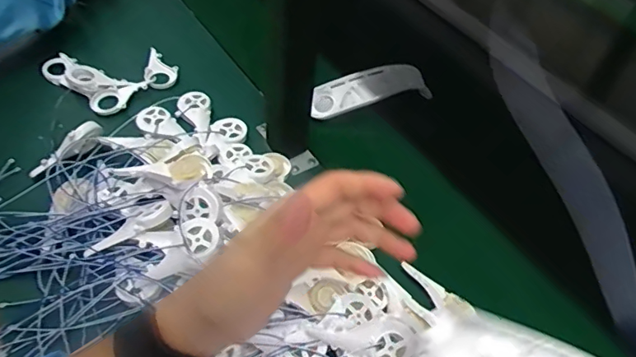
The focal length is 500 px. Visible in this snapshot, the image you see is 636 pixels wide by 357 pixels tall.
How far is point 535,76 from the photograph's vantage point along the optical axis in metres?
0.342

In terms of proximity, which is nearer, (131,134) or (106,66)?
(131,134)

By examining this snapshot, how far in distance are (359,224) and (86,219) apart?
1.114 ft

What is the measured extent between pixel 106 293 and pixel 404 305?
0.296m

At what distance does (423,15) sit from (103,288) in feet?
1.826

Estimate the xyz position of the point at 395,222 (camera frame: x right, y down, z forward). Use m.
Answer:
(0.051, 0.029, 0.323)

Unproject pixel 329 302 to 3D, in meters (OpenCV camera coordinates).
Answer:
(0.011, 0.122, 0.491)

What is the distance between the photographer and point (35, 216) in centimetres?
52.8

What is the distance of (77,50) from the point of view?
2.583ft

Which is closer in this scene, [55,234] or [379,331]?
[379,331]

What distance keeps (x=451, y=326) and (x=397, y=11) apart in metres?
0.482

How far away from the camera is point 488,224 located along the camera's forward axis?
0.918 metres

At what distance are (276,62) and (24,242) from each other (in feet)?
1.099

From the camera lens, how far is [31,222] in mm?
526

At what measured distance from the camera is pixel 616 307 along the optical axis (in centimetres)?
26.4

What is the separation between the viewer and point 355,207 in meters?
0.322

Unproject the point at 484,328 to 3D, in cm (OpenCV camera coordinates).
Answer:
(11.6, 10.5, 34.7)

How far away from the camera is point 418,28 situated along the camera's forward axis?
0.739 m

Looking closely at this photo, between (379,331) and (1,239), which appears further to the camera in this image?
(1,239)

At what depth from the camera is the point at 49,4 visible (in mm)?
716

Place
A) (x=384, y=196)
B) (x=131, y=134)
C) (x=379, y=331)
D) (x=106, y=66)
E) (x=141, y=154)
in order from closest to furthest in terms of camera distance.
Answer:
(x=384, y=196)
(x=379, y=331)
(x=141, y=154)
(x=131, y=134)
(x=106, y=66)

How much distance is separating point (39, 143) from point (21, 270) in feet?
0.643

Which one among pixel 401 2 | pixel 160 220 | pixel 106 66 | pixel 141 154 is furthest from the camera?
pixel 106 66
